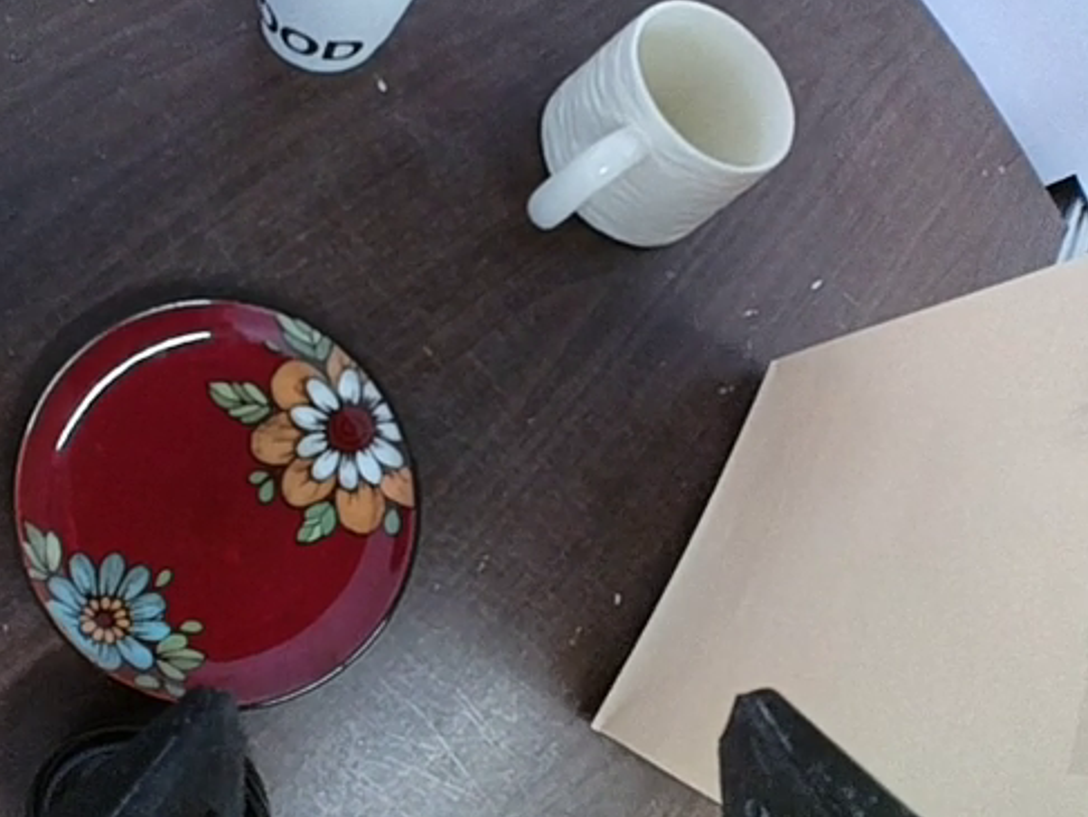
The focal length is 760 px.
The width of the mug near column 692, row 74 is 9.0 cm.
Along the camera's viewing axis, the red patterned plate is 27.8 cm out.
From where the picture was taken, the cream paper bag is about 21.0 cm away.
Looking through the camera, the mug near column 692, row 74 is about 35.3 cm away.
